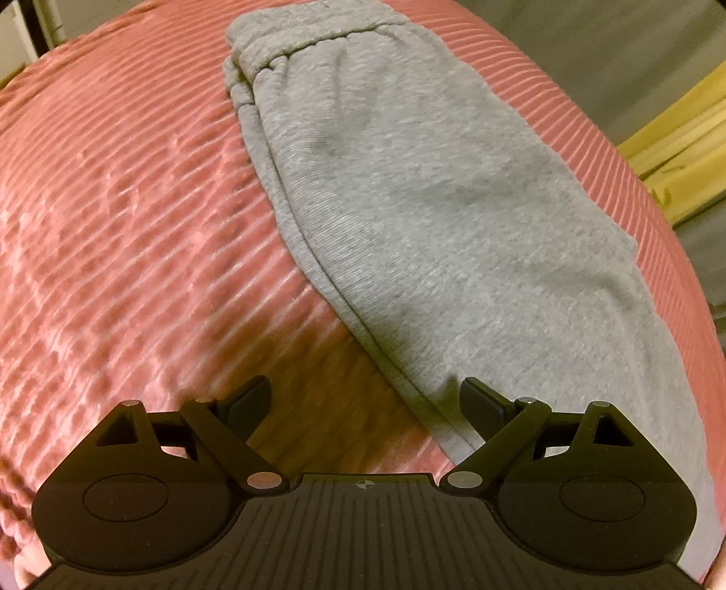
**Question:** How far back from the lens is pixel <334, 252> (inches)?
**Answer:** Depth: 7 in.

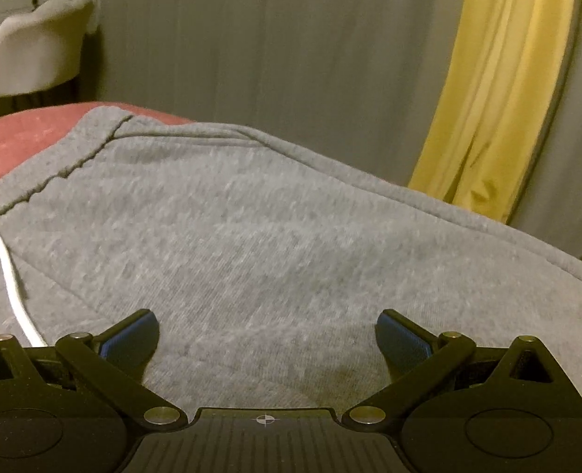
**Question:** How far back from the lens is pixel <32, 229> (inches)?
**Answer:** Depth: 6 in.

